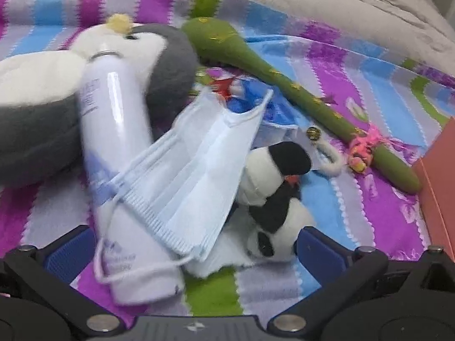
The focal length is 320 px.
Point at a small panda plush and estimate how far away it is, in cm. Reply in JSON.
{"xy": [269, 188], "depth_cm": 26.7}
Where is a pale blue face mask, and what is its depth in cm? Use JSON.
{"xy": [180, 186], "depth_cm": 25.9}
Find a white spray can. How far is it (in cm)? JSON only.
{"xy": [114, 120], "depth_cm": 25.1}
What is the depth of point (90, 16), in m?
0.50
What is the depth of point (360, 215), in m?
0.34
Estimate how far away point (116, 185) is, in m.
0.23
